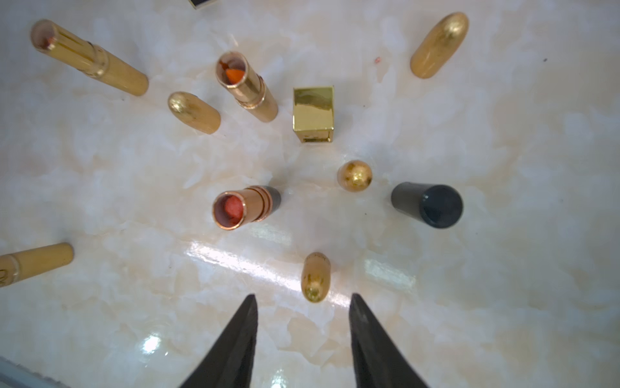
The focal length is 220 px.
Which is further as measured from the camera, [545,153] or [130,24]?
[130,24]

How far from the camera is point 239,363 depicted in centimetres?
7.1

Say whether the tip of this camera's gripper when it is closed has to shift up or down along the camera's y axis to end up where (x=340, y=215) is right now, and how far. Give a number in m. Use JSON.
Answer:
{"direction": "up", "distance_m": 0.031}

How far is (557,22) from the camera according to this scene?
137 mm

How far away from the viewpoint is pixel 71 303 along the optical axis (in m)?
0.179

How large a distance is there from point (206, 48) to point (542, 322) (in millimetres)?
291

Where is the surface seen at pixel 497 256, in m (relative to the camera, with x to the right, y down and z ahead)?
(0.128, 0.043, 0.142)

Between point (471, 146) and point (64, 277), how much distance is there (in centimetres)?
32.7

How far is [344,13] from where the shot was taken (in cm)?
15.3

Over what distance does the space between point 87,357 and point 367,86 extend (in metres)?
0.297

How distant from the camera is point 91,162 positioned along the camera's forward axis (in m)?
0.177

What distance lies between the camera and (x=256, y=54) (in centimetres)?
16.1

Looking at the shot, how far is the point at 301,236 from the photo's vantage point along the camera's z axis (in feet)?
0.516

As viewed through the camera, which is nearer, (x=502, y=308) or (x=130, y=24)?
(x=502, y=308)

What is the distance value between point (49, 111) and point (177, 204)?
0.136 metres

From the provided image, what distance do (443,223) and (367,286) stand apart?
7.2cm

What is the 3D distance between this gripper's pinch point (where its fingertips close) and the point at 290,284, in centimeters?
6.6

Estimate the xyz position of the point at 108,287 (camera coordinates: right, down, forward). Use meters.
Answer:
(-0.158, 0.077, 0.175)

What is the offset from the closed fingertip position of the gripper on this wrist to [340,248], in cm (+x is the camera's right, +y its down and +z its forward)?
(2.6, -1.0, 5.9)

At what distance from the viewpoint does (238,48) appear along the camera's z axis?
16.2cm

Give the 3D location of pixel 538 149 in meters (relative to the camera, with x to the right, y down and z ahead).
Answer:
(0.152, -0.022, 0.139)

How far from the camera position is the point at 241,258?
0.163 meters

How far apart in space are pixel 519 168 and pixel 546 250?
5.1cm

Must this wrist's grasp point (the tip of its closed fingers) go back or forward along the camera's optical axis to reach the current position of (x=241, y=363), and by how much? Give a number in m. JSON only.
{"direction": "back", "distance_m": 0.020}

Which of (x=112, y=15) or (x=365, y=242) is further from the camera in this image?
(x=112, y=15)
